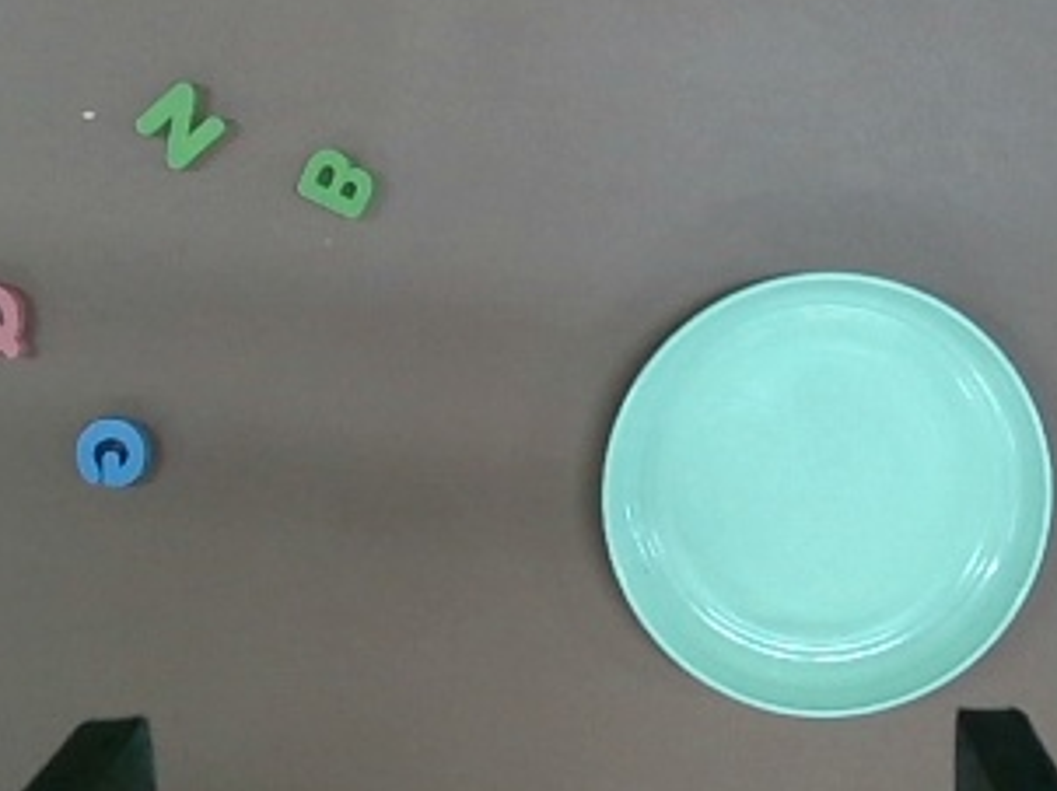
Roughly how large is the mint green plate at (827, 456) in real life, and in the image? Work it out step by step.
Real size ≈ 19.6 cm
Edges: (607, 495), (1051, 495)
Size in pixels = 1051 - 607 = 444 px
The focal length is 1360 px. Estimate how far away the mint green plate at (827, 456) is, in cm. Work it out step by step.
Distance = focal length * real size / size in pixels = 1360 * 19.6 / 444 = 60.0 cm
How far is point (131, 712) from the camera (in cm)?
62.1
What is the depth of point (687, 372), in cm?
60.4
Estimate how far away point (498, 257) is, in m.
0.61
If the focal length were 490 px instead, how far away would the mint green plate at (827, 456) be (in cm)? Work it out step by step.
Distance = focal length * real size / size in pixels = 490 * 19.6 / 444 = 21.6 cm
